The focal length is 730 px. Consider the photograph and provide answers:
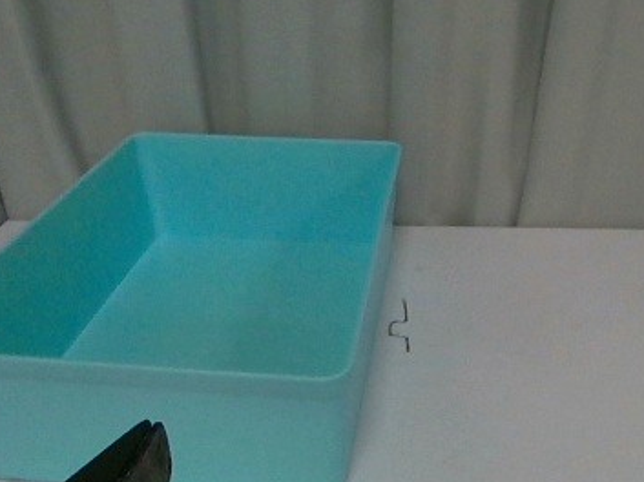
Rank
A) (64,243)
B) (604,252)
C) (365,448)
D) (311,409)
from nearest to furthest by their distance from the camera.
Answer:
(311,409), (365,448), (64,243), (604,252)

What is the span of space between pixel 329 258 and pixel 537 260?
0.619 feet

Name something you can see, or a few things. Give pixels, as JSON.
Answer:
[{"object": "teal box", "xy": [194, 320]}]

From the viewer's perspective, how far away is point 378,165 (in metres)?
0.585

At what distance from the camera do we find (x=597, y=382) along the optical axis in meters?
0.496

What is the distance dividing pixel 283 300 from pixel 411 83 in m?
0.198

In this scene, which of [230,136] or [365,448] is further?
[230,136]

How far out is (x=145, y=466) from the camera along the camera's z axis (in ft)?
0.305

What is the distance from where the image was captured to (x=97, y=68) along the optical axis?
59.4cm

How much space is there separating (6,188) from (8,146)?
4.3 cm

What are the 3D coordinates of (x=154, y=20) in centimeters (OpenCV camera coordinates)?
(-12.2, -16.1, 55.5)

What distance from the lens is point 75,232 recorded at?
0.551 m

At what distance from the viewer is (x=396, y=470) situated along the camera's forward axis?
1.405 feet

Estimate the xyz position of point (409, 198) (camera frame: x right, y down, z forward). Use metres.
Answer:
(0.075, -0.036, 0.614)

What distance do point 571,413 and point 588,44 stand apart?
27.0 centimetres

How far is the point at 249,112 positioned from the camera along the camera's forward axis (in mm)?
603

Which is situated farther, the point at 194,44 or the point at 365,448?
the point at 194,44

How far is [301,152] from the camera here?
0.588 metres
